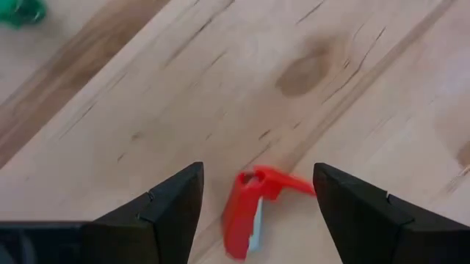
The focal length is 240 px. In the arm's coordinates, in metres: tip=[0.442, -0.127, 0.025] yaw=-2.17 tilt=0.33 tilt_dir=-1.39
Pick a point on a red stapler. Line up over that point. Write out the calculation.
Red stapler: at (253, 209)
Going straight down, the gripper lands at: (256, 174)
Error right in the picture ≈ -0.002 m
Error up in the picture ≈ -0.016 m
Picture right, in the arm's axes = (cos(yaw), sin(yaw)) = (cos(-2.17), sin(-2.17)) = (-0.564, -0.826)
Picture up, in the arm's axes = (-sin(yaw), cos(yaw)) = (0.826, -0.564)
Move = error right × picture right + error up × picture up = -0.002 × (-0.564, -0.826) + (-0.016) × (0.826, -0.564) = (-0.012, 0.011) m
New position = tip + move = (0.442, -0.127) + (-0.012, 0.011) = (0.430, -0.116) m
Length of the move = √((-0.012)² + 0.011²) = 0.016 m
Lined up to begin with (within 0.02 m)? 0.016 < 0.02, so yes
